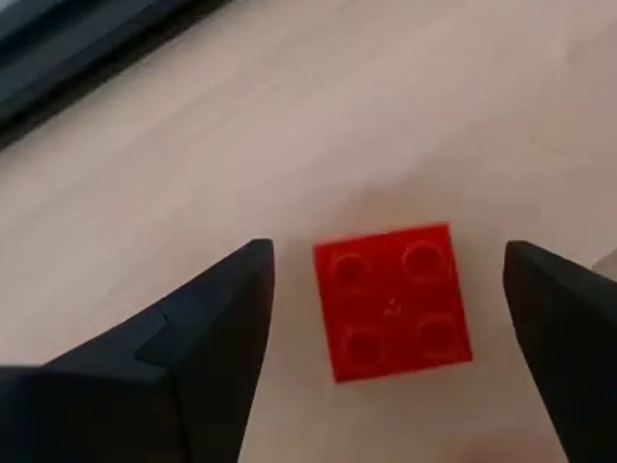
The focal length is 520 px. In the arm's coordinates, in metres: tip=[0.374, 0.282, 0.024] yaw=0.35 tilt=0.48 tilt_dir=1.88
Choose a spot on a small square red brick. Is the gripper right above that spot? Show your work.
Small square red brick: pixel (393, 303)
Going straight down, the gripper lands at: (388, 271)
Offset right in the picture ≈ 0.001 m
Offset up in the picture ≈ -0.007 m
Picture right, in the arm's axes = (cos(yaw), sin(yaw)) = (cos(0.35), sin(0.35)) = (0.939, 0.343)
Picture up, in the arm's axes = (-sin(yaw), cos(yaw)) = (-0.343, 0.939)
Move = offset right × picture right + offset up × picture up = 0.001 × (0.939, 0.343) + (-0.007) × (-0.343, 0.939) = (0.003, -0.006) m
Goal = tip + move = (0.374, 0.282) + (0.003, -0.006) = (0.377, 0.276) m
Distance to move = √(0.003² + (-0.006)²) = 0.007 m
Lined up (within 0.02 m)? 0.007 < 0.02, so yes
